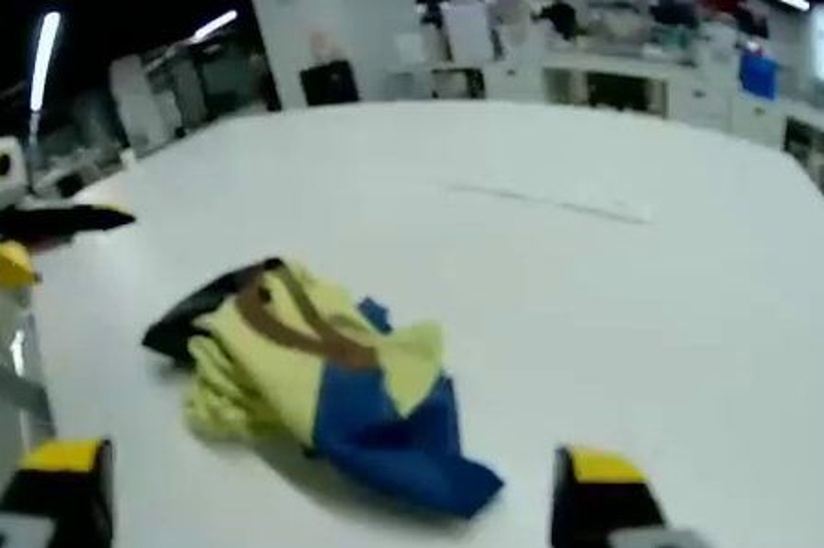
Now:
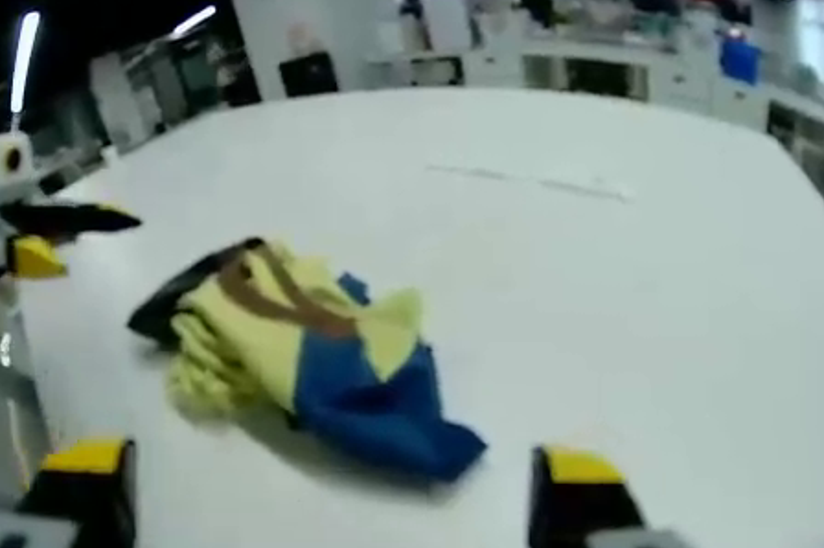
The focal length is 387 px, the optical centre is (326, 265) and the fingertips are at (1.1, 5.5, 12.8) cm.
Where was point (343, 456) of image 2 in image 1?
[360, 491]
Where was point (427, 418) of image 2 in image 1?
[446, 454]
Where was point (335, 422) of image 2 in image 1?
[354, 458]
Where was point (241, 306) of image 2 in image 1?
[260, 332]
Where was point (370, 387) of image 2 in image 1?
[390, 422]
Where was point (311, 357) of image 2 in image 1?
[331, 390]
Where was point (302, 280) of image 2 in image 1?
[322, 305]
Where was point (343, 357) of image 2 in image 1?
[363, 390]
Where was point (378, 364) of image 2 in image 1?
[398, 398]
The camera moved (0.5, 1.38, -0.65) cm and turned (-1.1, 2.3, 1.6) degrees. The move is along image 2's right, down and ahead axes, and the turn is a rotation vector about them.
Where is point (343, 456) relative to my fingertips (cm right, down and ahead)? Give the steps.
Same point in image 1: (360, 491)
Lens distortion: too large to triangulate
Depth by eye ≈ 21.1 cm
Right of the camera ≈ 1.0 cm
Down from the camera ≈ 11.4 cm
From the fingertips = (right, down, depth) - fingertips = (1.0, 11.4, 21.1) - (1.1, 5.5, 12.8) = (-0.1, 5.9, 8.3) cm
Would closing now pinch that exact spot? no
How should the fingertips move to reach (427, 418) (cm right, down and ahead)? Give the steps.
Same point in image 1: (446, 454)
Lens distortion: too large to triangulate
Depth by eye ≈ 19.3 cm
Right of the camera ≈ 5.4 cm
Down from the camera ≈ 8.3 cm
From the fingertips = (right, down, depth) - fingertips = (5.4, 8.3, 19.3) - (1.1, 5.5, 12.8) = (4.3, 2.8, 6.5) cm
Would closing now pinch that exact spot? no
